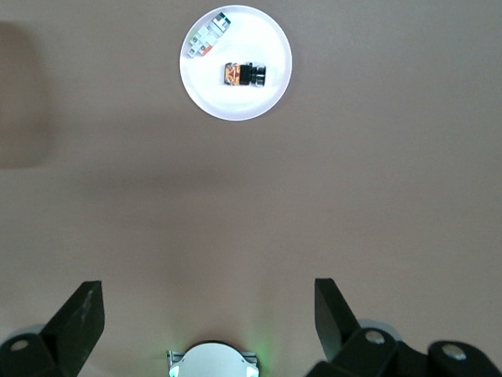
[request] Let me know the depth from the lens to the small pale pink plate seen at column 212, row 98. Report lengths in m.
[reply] ~0.62 meters
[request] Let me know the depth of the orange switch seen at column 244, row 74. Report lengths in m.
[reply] ~0.58 meters
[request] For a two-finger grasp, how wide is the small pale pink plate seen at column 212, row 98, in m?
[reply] ~0.19 meters
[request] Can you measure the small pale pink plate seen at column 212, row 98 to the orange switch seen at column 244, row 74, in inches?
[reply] ~3 inches
